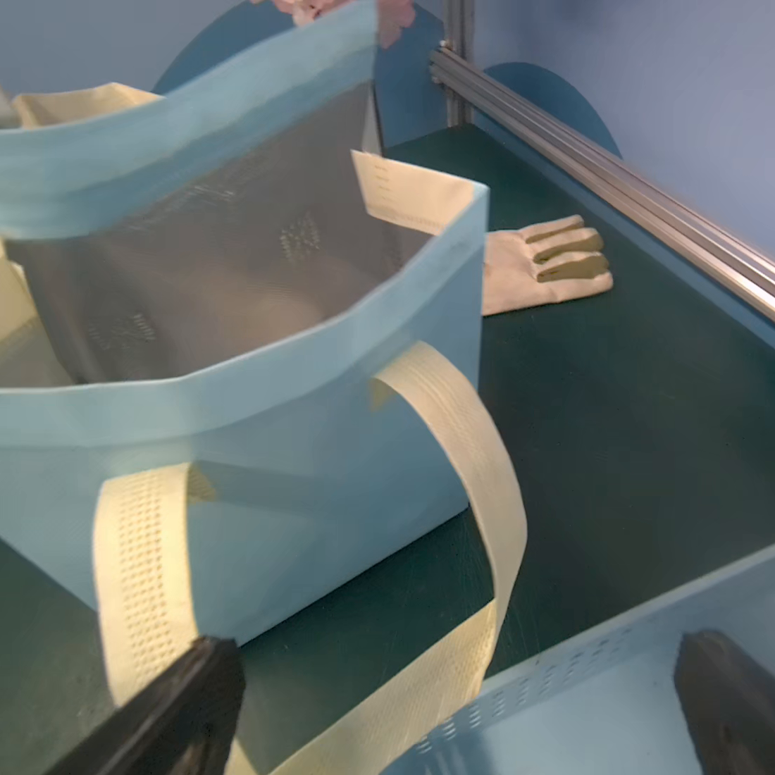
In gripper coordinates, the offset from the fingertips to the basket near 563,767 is 7 centimetres right, 22 centimetres down and 10 centimetres forward.
